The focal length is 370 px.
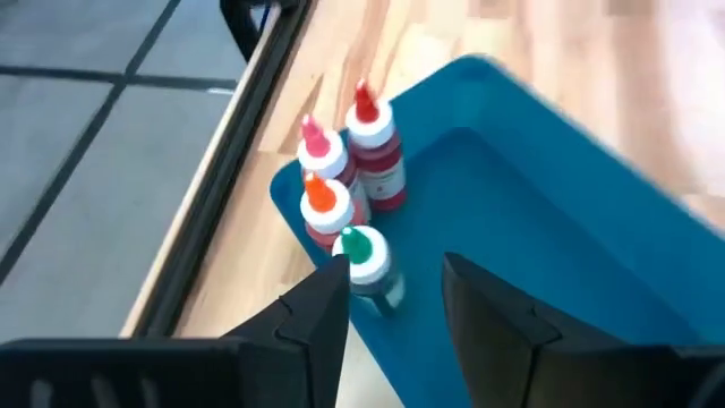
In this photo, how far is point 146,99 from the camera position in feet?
5.346

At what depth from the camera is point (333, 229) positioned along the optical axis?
0.194m

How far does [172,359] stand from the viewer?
0.115 ft

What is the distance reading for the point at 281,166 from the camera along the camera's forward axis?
333 millimetres

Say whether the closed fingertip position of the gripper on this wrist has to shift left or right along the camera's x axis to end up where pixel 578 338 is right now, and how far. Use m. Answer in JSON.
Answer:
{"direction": "right", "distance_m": 0.025}

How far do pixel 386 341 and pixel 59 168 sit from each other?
1851 mm

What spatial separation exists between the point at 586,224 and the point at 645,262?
4.2 centimetres

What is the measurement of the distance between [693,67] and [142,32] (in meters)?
2.271

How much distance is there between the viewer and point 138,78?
1706mm

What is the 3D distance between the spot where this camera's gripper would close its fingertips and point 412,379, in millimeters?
156

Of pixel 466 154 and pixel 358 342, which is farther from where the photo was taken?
pixel 466 154

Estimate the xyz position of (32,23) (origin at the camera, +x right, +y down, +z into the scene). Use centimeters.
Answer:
(-190.4, -105.5, 208.8)

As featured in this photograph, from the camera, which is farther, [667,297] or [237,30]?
[237,30]

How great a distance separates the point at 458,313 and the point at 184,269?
0.255 meters

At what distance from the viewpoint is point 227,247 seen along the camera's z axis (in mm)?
305

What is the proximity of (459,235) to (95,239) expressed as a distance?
4.917ft

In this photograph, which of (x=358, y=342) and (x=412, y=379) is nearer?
(x=412, y=379)

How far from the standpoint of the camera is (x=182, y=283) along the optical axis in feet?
0.931

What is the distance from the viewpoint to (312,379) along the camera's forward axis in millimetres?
62

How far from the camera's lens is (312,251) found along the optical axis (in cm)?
21.7

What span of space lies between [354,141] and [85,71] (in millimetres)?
2196

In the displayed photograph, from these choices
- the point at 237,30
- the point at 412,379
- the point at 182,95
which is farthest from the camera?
the point at 182,95

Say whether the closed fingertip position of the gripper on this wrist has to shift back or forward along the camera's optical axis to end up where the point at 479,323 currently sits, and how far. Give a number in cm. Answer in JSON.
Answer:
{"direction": "back", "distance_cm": 3.1}

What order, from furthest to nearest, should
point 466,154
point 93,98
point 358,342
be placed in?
point 93,98
point 466,154
point 358,342

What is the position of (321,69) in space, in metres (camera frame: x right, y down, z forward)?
(-0.045, -0.143, 0.380)

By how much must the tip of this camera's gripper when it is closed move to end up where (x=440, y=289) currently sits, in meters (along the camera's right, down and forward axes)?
(0.044, 0.040, 0.153)

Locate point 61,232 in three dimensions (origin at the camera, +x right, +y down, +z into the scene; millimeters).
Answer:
(-1147, 96, 1375)
